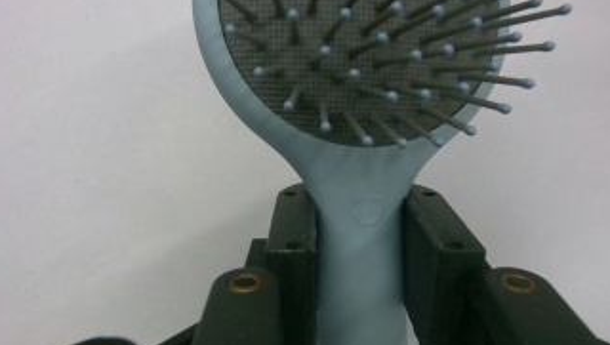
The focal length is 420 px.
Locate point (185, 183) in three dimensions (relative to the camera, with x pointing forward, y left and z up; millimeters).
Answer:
(193, 55, -5)

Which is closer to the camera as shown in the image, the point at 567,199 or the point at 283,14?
the point at 283,14

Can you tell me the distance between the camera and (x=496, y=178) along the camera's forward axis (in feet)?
0.580

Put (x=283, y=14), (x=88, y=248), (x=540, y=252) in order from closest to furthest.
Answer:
(x=283, y=14)
(x=540, y=252)
(x=88, y=248)

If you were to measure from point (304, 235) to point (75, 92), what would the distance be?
206mm

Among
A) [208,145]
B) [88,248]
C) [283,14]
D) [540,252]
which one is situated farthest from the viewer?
[208,145]

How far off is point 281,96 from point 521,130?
14.7cm

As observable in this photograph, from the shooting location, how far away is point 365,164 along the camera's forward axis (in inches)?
3.36

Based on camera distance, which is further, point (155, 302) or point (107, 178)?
point (107, 178)

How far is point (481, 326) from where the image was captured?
70mm

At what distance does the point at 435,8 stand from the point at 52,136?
0.686 ft

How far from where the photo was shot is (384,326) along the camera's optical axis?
0.086 metres

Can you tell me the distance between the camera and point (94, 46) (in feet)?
0.822

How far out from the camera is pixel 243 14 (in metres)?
0.080

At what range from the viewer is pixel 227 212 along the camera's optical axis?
0.183 m

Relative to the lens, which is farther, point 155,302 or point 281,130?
point 155,302

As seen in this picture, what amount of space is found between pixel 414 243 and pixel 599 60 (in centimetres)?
18.7

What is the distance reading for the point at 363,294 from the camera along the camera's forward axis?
87 mm

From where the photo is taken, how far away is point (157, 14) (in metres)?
0.259

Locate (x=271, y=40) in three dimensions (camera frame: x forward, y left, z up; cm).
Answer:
(8.3, 0.6, 2.6)

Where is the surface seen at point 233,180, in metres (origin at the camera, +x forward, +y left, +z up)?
(0.191, 0.032, -0.004)

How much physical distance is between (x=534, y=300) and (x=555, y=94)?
6.58 inches

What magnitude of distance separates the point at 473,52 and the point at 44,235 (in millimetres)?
191
